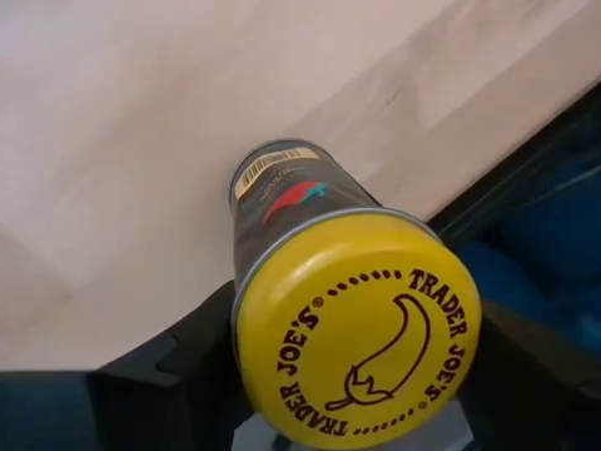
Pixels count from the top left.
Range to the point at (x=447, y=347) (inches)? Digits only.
3.2
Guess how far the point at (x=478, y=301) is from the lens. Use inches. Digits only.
3.2
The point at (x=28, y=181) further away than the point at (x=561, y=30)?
No.
